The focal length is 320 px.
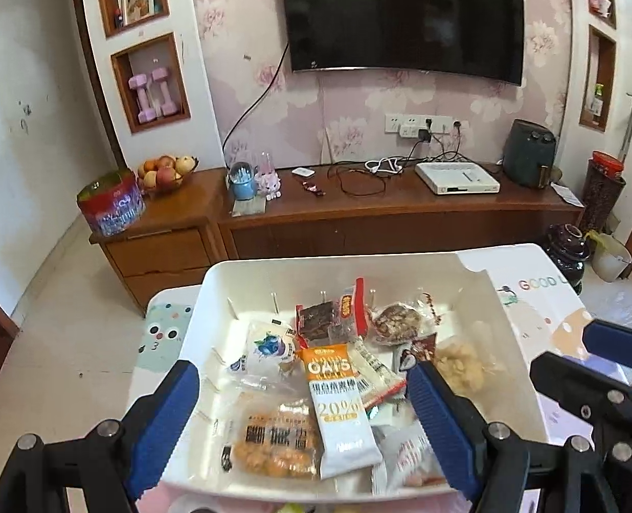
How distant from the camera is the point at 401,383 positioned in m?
0.280

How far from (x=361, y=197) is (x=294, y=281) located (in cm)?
89.9

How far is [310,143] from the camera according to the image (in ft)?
4.497

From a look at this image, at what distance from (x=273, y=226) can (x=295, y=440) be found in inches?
39.18

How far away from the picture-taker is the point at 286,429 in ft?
0.791

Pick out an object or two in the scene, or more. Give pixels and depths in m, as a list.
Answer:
- white bin (220,284): 0.354 m
- red tin (111,202): 0.873 m
- wooden TV cabinet (379,217): 1.175 m
- set-top box (455,179): 1.210 m
- fruit bowl (163,171): 1.050 m

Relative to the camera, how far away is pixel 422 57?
3.512 ft

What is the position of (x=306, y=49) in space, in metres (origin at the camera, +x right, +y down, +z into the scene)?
(-0.028, -0.816, 1.044)

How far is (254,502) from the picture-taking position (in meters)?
0.222

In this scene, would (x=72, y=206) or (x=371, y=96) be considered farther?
(x=72, y=206)

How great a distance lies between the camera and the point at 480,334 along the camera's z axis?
0.936 ft

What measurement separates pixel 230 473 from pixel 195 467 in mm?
43

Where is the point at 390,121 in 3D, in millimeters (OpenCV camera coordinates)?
(343, -617, 1312)

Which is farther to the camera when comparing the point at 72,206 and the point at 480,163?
the point at 72,206

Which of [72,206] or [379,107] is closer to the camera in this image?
[379,107]

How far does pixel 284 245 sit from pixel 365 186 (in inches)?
16.15

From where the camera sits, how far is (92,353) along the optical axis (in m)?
1.119

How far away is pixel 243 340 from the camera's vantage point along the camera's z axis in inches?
14.49
